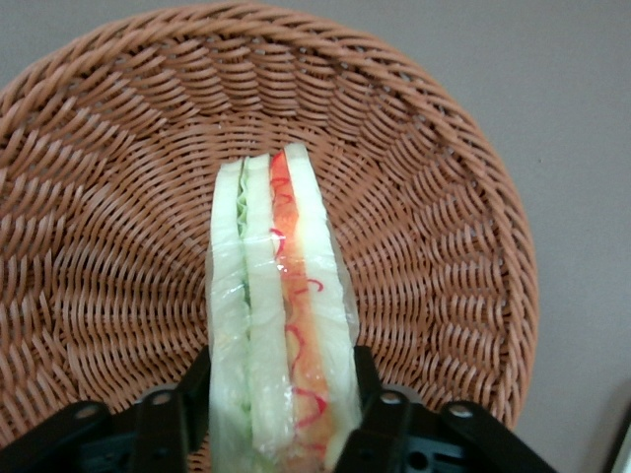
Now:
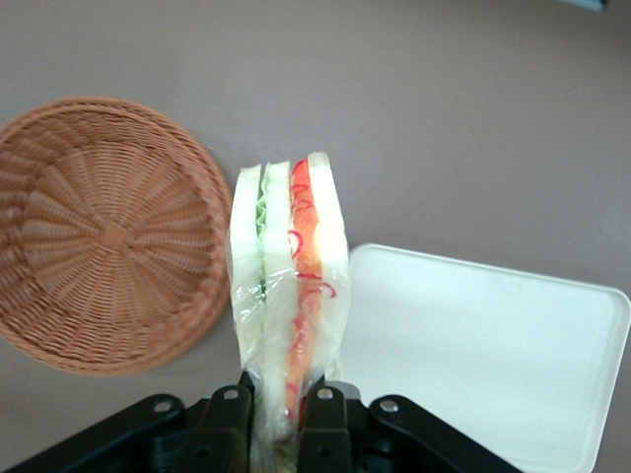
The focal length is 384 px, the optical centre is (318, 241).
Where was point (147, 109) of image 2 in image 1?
[407, 64]
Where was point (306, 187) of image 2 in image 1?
moved
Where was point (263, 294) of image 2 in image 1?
moved
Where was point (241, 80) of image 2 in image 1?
[522, 52]
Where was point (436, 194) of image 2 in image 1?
out of view
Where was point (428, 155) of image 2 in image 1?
out of view
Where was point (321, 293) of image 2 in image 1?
moved
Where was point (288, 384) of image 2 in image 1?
moved
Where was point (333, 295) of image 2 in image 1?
moved
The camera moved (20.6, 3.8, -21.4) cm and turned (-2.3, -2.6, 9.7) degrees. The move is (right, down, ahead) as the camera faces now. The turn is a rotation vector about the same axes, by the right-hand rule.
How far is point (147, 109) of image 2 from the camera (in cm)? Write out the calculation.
In image 1: (407, 64)
Lens distortion: small
Without the rotation = (407, 64) rotated by (2.3, 2.6, -9.7) degrees = (394, 29)
Disparity in x = 394 − 147 = 247 px
Pixels from centre = 394 − 318 = 76 px
Depth = (focal length × move right − pixels from centre × move ahead) / disparity = (384 × 20.6 − 76 × (-21.4)) / 247 = (7910.4 − (-1626.4)) / 247 = 9536.8 / 247 = 38.6 cm
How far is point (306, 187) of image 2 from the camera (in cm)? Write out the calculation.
In image 1: it moved, so can't triangulate
Depth ≈ 19.0 cm
